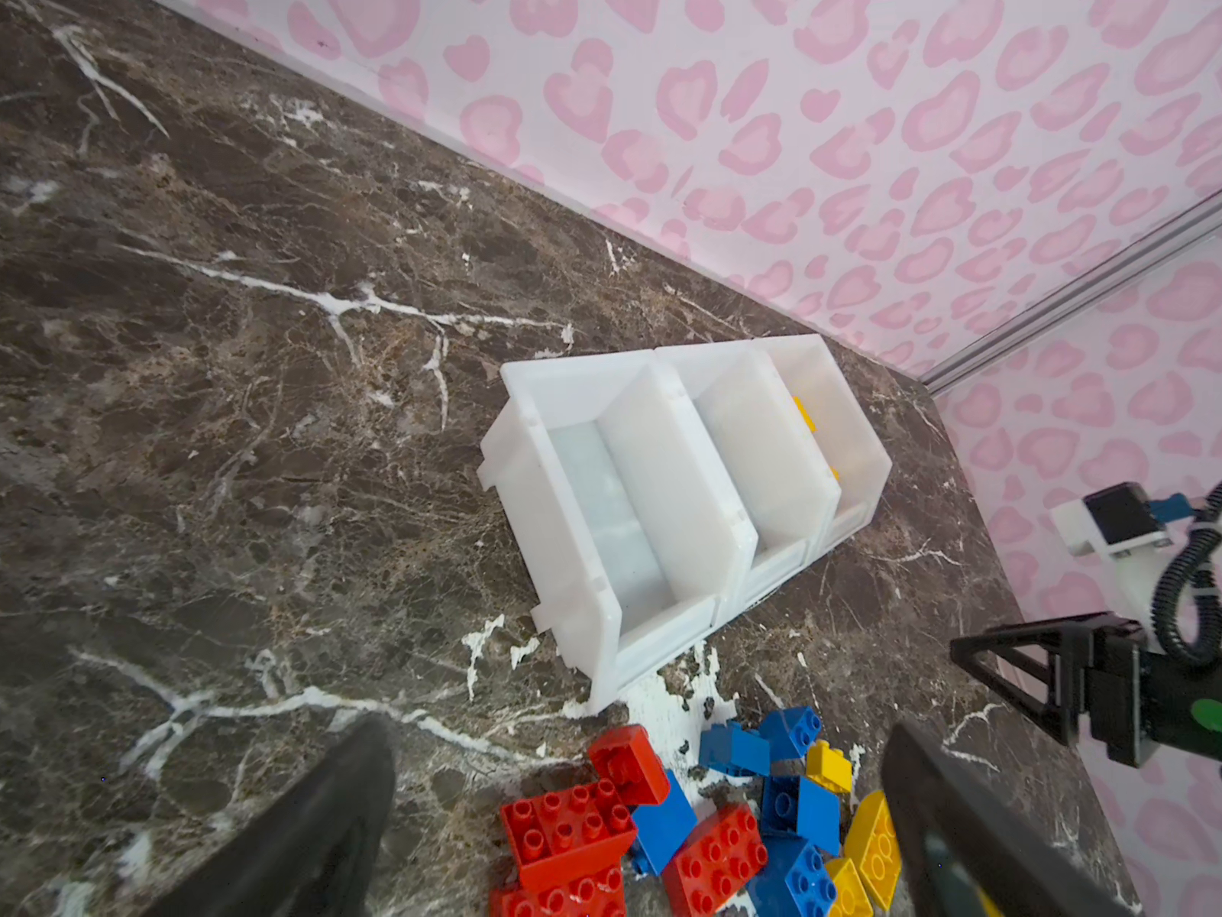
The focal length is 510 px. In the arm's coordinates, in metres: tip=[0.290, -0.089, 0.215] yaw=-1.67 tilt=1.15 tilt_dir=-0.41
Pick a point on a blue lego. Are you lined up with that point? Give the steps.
Blue lego: pixel (730, 750)
Where the gripper would land if it went straight down: (387, 791)
Gap right in the image: about 0.188 m
Gap up in the image: about 0.023 m
Image right, in the arm's axes = (cos(yaw), sin(yaw)) = (cos(-1.67), sin(-1.67)) = (-0.099, -0.995)
Image up, in the arm's axes = (-sin(yaw), cos(yaw)) = (0.995, -0.099)
Move = gap right * image right + gap up * image up = 0.188 * (-0.099, -0.995) + 0.023 * (0.995, -0.099) = (0.004, -0.189) m
Target = tip + move = (0.290, -0.089) + (0.004, -0.189) = (0.294, -0.278) m
Length of the move = sqrt(0.004^2 + (-0.189)^2) = 0.189 m
Lined up (within 0.02 m)? 0.189 >= 0.02, so no
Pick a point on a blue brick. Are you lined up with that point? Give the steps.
Blue brick: pixel (664, 823)
Where the gripper would land if it went straight down: (387, 791)
Gap right in the image: about 0.147 m
Gap up in the image: about -0.013 m
Image right, in the arm's axes = (cos(yaw), sin(yaw)) = (cos(-1.67), sin(-1.67)) = (-0.099, -0.995)
Image up, in the arm's axes = (-sin(yaw), cos(yaw)) = (0.995, -0.099)
Move = gap right * image right + gap up * image up = 0.147 * (-0.099, -0.995) + (-0.013) * (0.995, -0.099) = (-0.027, -0.145) m
Target = tip + move = (0.290, -0.089) + (-0.027, -0.145) = (0.263, -0.234) m
Length of the move = sqrt((-0.027)^2 + (-0.145)^2) = 0.147 m
Lined up (within 0.02 m)? 0.147 >= 0.02, so no
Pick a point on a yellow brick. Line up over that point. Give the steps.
Yellow brick: pixel (827, 769)
Where the gripper would land if it went straight down: (387, 791)
Gap right in the image: about 0.295 m
Gap up in the image: about 0.017 m
Image right, in the arm's axes = (cos(yaw), sin(yaw)) = (cos(-1.67), sin(-1.67)) = (-0.099, -0.995)
Image up, in the arm's axes = (-sin(yaw), cos(yaw)) = (0.995, -0.099)
Move = gap right * image right + gap up * image up = 0.295 * (-0.099, -0.995) + 0.017 * (0.995, -0.099) = (-0.012, -0.295) m
Target = tip + move = (0.290, -0.089) + (-0.012, -0.295) = (0.278, -0.384) m
Length of the move = sqrt((-0.012)^2 + (-0.295)^2) = 0.295 m
Already lined up (within 0.02 m)? 0.295 >= 0.02, so no
